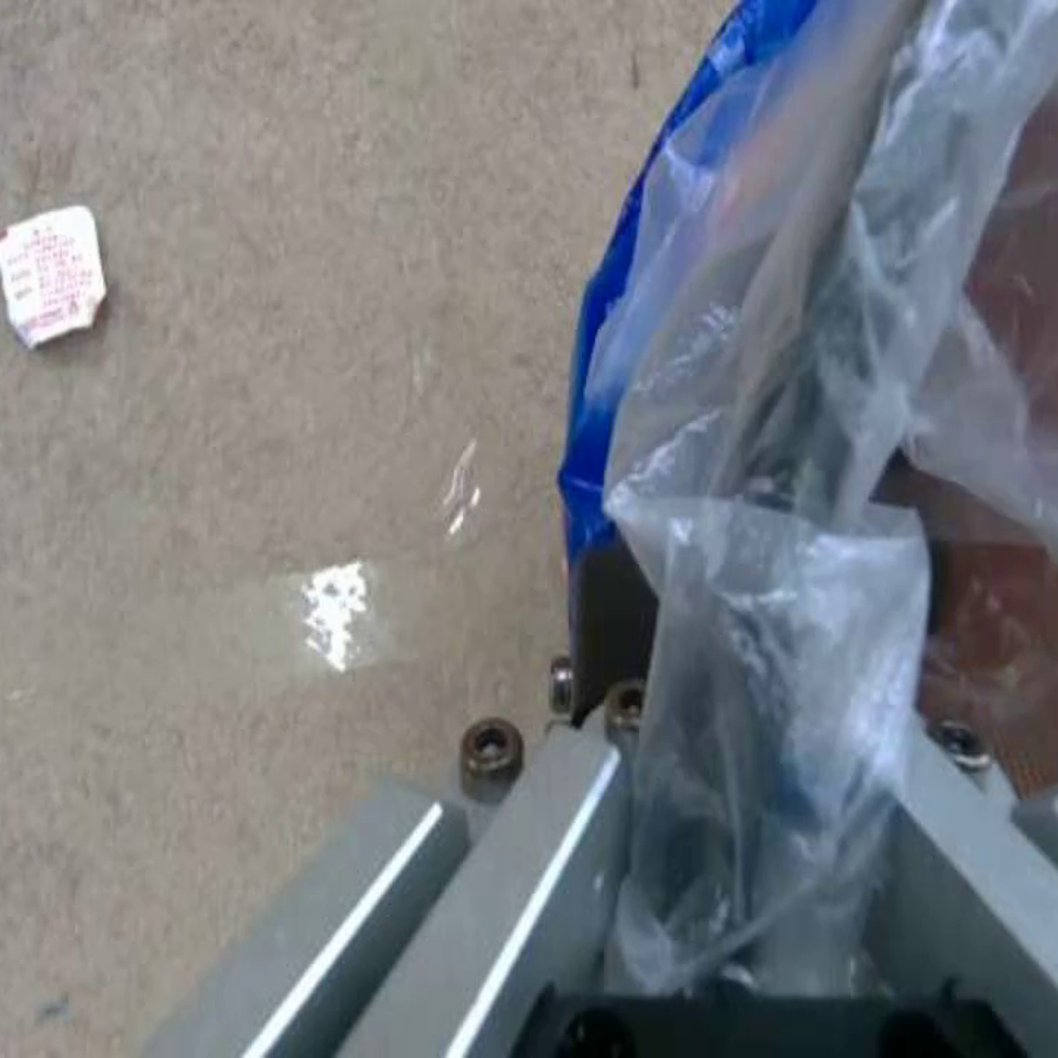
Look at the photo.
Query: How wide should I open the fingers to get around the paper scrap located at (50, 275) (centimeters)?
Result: Close to 4.9 cm.
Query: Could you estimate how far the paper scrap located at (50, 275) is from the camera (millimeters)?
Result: About 357 mm from the camera.
